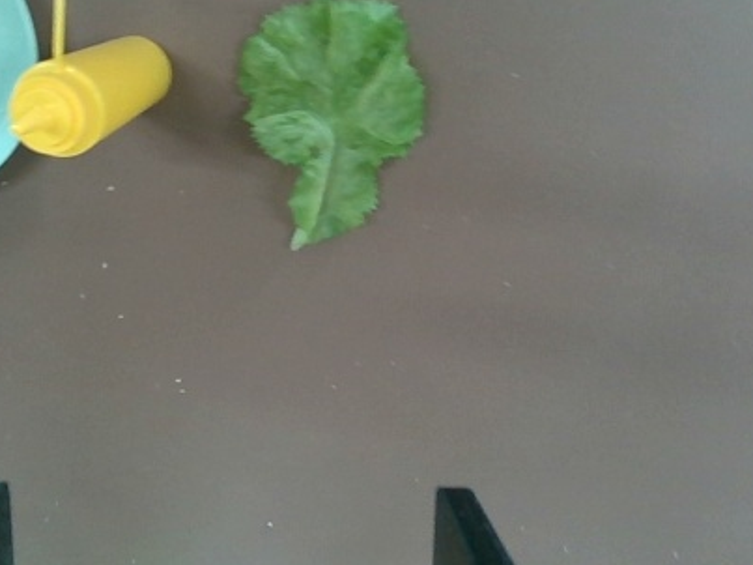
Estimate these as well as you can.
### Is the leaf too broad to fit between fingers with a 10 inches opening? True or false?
False.

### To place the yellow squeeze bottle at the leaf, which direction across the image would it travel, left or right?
right

